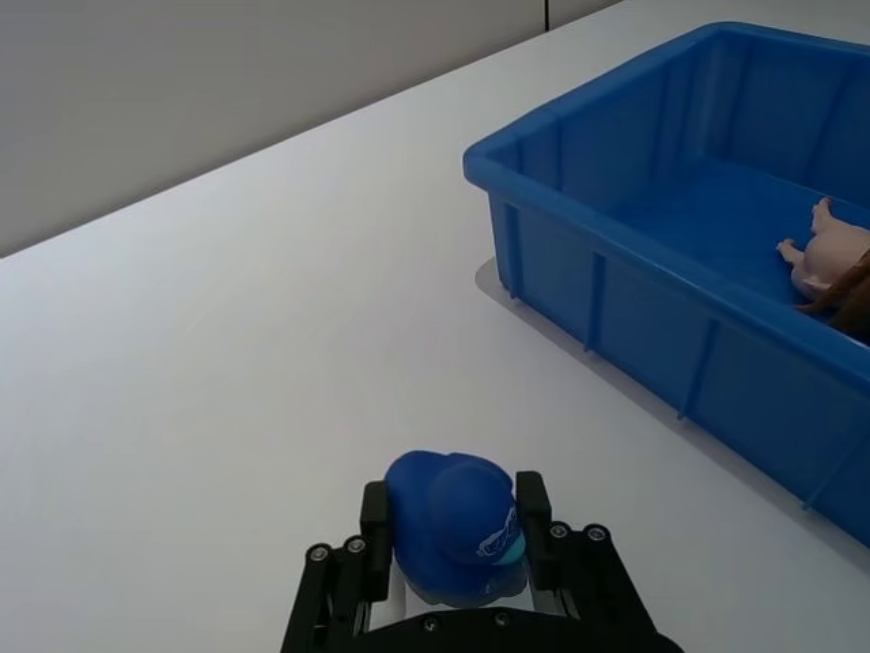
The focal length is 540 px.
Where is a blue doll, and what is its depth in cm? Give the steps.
Position in the image: (449, 520)
Opposite edges: (394, 535), (518, 519)
Span in the image = sqrt((518 - 394)^2 + (535 - 519)^2) = 125 px
Actual span: about 3.8 cm
Distance from the camera = focal length * actual span / span in the image = 540 * 3.8 / 125 = 16.4 cm
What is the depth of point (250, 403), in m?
0.236
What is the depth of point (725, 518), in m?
0.171
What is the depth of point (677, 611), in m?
0.155
